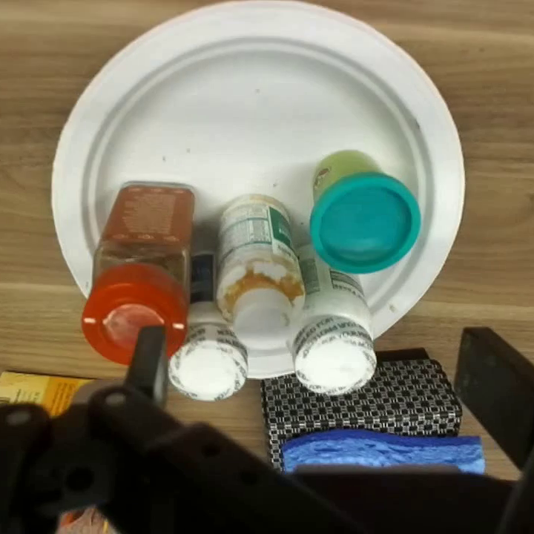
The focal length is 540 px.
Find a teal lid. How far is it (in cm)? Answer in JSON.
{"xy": [364, 222], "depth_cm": 25.3}
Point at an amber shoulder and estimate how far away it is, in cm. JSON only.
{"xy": [257, 274], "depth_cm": 24.7}
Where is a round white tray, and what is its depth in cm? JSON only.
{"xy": [247, 96], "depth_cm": 28.0}
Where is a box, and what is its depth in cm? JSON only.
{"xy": [368, 403], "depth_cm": 32.8}
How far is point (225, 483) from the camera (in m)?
0.084
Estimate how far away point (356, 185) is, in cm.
24.0
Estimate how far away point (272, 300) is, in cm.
24.5
